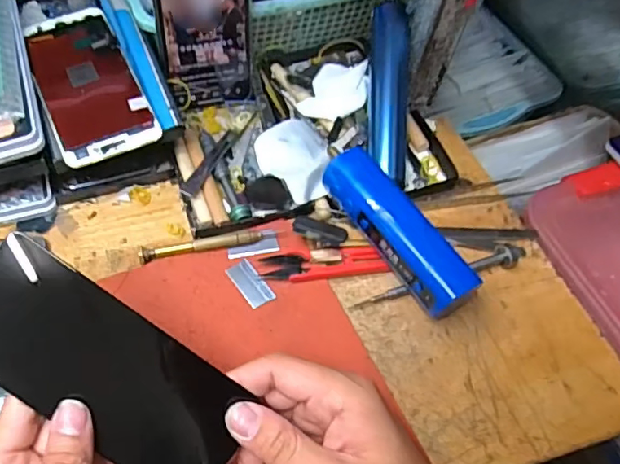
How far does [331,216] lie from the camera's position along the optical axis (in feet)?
1.426

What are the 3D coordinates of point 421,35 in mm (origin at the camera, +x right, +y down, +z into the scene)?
(82, -150, 460)

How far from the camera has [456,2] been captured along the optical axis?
0.434 m

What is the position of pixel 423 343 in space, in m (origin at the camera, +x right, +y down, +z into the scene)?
(0.075, 0.078, 0.390)

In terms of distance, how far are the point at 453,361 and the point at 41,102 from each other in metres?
0.350

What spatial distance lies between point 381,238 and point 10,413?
26.1 cm

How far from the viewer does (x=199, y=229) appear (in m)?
0.406

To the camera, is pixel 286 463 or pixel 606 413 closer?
pixel 286 463

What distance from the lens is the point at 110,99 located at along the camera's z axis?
16.07 inches

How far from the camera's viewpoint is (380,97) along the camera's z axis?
45.3 cm

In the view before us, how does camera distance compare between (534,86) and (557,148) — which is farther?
(534,86)

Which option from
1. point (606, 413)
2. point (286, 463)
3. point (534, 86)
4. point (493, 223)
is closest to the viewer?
point (286, 463)

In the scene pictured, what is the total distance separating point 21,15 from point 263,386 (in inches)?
14.72

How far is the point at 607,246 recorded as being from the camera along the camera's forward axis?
0.493m

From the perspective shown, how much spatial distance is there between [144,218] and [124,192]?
1.12 inches

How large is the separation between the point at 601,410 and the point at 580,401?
0.041 ft

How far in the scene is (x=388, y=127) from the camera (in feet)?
1.465

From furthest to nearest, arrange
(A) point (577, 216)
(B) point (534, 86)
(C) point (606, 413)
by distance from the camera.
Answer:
(B) point (534, 86) → (A) point (577, 216) → (C) point (606, 413)

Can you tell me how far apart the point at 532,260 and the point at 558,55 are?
0.385 metres

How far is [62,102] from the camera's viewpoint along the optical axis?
1.318ft

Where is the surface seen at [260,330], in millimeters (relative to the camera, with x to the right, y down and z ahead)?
(-35, 69, 372)

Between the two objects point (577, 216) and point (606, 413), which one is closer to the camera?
point (606, 413)

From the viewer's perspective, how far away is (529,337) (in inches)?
15.83
